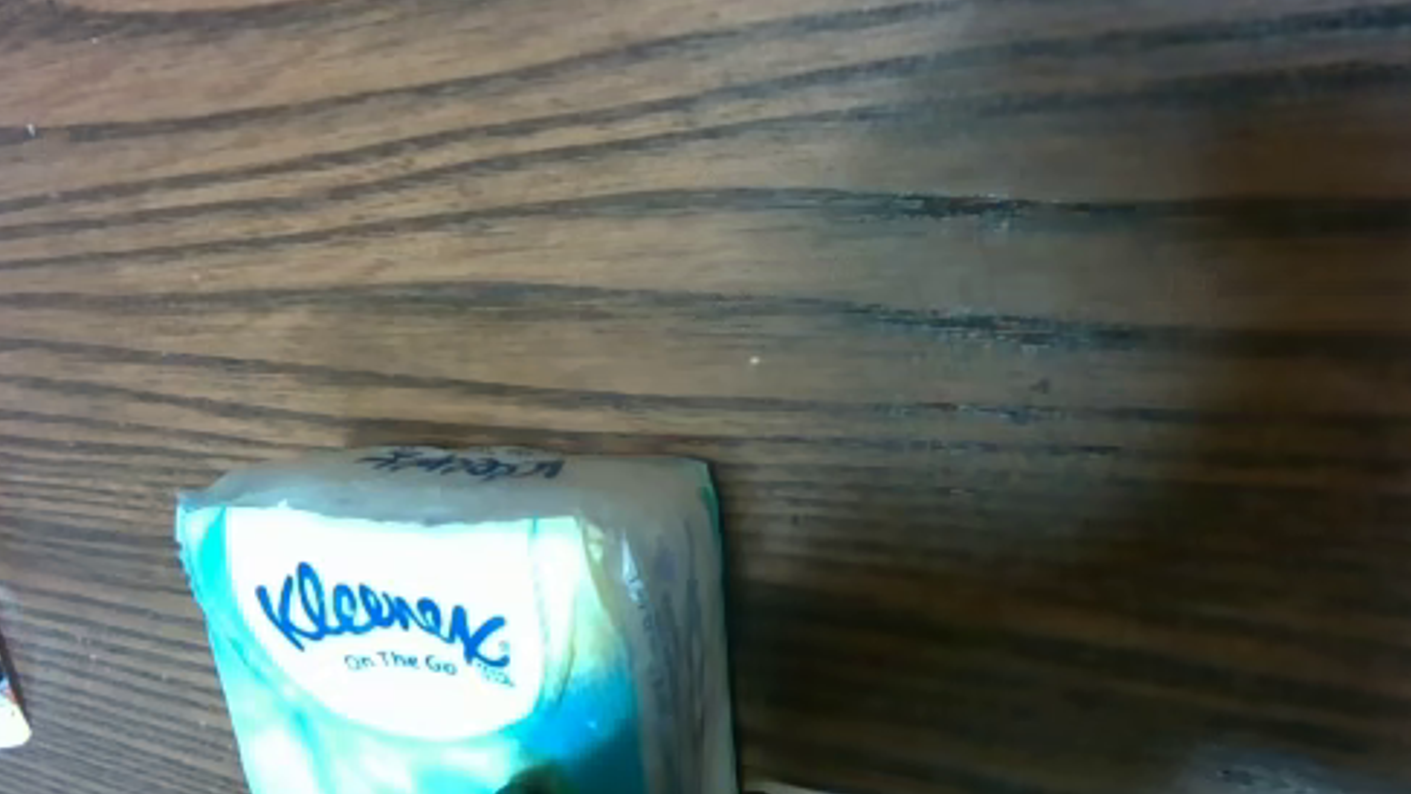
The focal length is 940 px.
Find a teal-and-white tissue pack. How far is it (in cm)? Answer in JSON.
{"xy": [462, 598], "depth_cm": 8.7}
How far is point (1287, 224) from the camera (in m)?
0.069
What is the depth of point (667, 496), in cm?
9.2
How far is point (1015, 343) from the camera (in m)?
0.080
